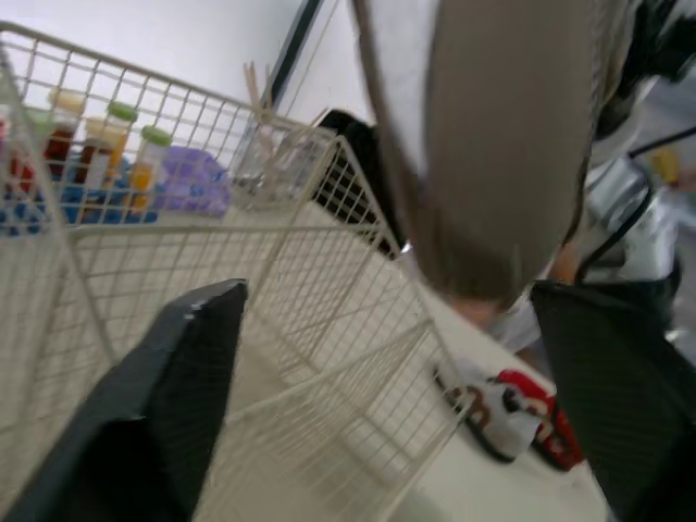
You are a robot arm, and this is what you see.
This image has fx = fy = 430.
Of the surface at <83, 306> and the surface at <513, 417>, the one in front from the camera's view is the surface at <83, 306>.
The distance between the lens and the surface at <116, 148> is 438mm.
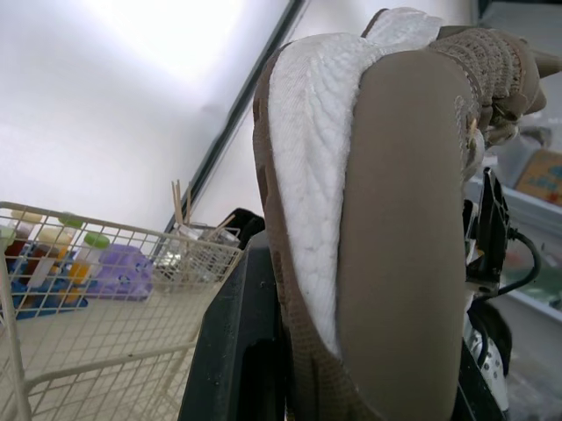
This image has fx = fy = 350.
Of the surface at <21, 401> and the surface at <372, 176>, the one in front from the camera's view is the surface at <372, 176>.
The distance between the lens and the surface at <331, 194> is 62mm.
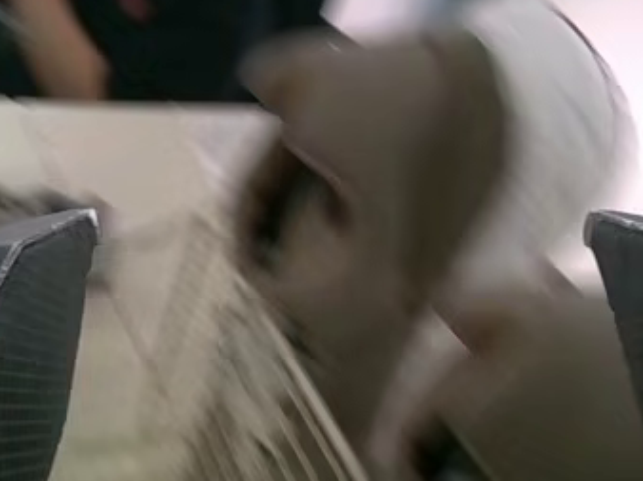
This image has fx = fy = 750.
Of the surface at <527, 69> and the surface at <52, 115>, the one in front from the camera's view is the surface at <527, 69>.
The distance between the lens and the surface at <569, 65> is 236mm.
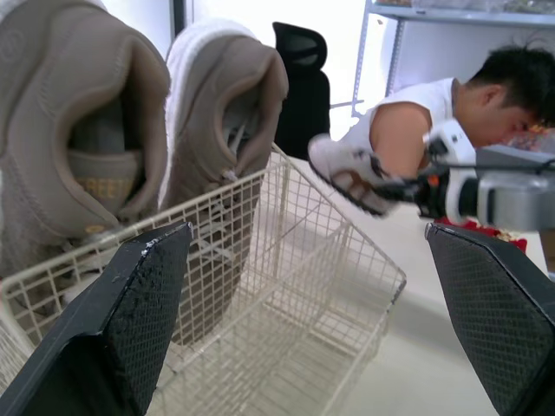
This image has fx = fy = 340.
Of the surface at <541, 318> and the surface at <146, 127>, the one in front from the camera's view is the surface at <541, 318>.
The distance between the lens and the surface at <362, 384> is 329mm.
